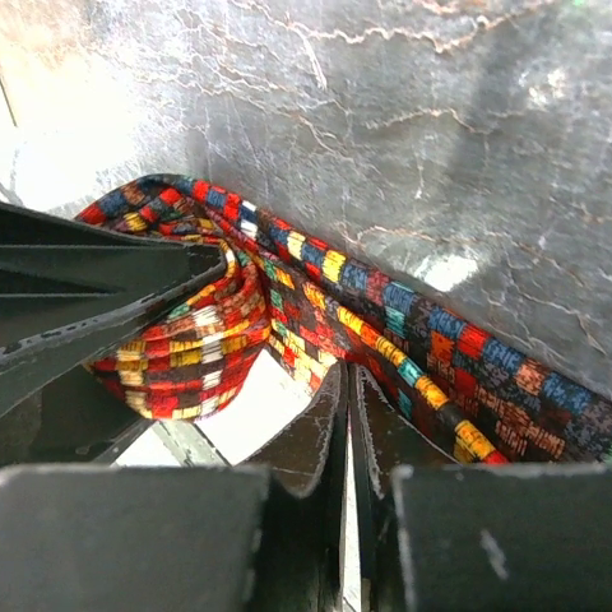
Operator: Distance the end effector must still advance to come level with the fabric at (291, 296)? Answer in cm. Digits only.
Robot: 1.9
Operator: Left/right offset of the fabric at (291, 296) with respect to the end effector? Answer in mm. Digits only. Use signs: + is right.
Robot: -18
